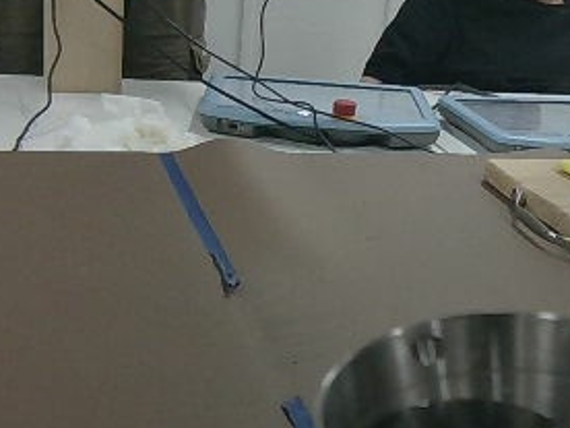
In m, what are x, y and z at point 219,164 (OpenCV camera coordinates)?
(-0.047, -0.037, 0.725)

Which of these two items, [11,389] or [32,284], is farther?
[32,284]

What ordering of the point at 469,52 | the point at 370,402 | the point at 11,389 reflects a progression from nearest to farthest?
1. the point at 370,402
2. the point at 11,389
3. the point at 469,52

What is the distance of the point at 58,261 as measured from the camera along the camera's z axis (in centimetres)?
54.5

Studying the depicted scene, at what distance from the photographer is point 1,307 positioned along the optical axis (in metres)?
0.49

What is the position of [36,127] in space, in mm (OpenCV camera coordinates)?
(-277, -98, 1141)

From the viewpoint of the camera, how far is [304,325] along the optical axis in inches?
19.29

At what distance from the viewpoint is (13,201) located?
62.4 cm

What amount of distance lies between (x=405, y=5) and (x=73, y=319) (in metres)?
1.46

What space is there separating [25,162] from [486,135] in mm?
673

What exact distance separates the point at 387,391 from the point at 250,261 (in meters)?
0.35

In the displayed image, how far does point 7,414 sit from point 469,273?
0.28 meters

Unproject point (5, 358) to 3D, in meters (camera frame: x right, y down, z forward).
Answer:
(-0.120, 0.063, 0.443)

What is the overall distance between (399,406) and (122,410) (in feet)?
0.70

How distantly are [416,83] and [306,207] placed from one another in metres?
1.18

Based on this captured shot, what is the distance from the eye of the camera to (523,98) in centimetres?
140.4

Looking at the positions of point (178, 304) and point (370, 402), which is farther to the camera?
point (178, 304)

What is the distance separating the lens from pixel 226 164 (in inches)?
28.57

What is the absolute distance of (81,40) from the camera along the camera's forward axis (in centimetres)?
128.6

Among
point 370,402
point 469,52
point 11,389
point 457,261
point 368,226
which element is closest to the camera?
point 370,402

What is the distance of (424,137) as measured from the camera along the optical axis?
1.19m

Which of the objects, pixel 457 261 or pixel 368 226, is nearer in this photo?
pixel 457 261

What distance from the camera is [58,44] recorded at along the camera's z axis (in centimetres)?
128.3
